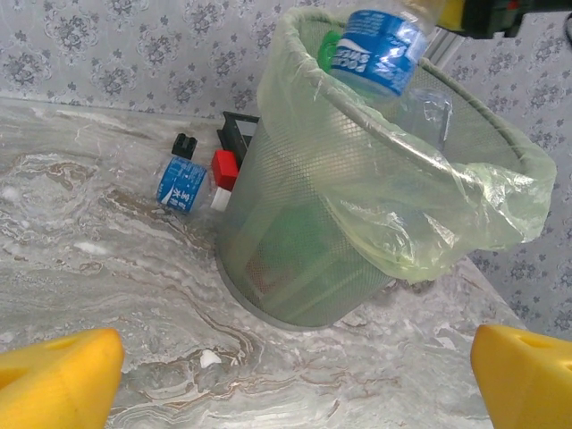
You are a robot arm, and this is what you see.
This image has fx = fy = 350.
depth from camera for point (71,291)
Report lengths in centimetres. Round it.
About 35 cm
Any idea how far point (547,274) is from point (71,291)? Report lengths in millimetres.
About 797 mm
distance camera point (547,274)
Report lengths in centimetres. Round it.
About 68 cm
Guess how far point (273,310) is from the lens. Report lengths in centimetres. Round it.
About 40 cm
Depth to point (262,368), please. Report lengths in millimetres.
About 380 mm
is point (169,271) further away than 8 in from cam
Yes
